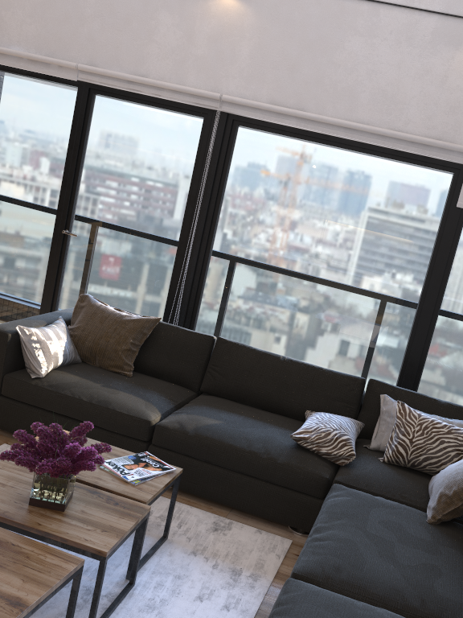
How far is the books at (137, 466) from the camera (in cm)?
310.1
